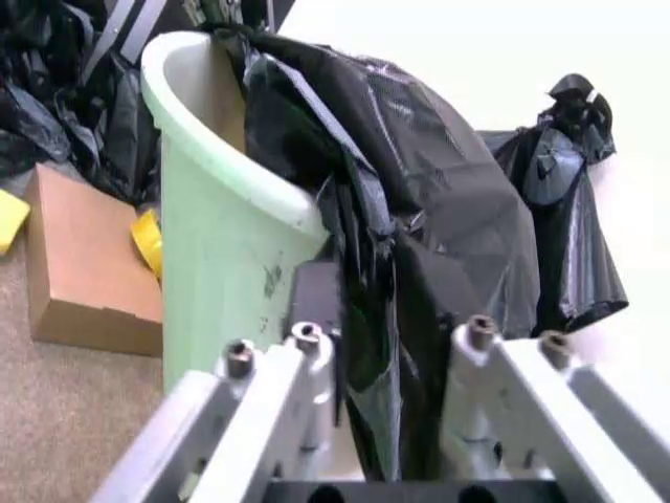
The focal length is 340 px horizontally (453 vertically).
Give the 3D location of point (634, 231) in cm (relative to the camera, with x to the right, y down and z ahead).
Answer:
(32.3, -1.8, 35.7)

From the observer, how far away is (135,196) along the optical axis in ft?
2.805

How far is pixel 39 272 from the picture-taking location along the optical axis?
0.489 meters

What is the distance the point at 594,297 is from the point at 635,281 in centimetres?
9.4

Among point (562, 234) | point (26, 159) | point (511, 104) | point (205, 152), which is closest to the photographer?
point (205, 152)

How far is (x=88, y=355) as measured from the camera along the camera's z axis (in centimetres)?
50.5

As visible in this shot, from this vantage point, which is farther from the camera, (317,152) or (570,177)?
(570,177)

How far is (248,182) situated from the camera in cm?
13.4

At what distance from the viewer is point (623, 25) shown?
40.8cm

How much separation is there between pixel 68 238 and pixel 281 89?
57.0cm

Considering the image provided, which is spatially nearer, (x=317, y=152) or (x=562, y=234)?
(x=317, y=152)

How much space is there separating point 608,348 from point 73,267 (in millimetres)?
701

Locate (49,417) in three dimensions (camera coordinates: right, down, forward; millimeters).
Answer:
(-348, 152, 415)

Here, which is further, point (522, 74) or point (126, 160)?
point (126, 160)

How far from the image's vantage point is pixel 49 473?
37.8 centimetres

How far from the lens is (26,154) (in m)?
0.650

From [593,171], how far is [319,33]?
1.713 feet

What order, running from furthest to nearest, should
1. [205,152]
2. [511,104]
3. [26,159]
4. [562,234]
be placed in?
[26,159] > [511,104] > [562,234] > [205,152]

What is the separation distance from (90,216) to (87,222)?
2.3 centimetres

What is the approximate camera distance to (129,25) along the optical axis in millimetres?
976

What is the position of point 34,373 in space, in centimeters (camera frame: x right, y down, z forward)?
(-38.5, 11.6, 43.5)

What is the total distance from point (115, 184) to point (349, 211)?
887 millimetres

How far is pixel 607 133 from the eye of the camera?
36.9 centimetres
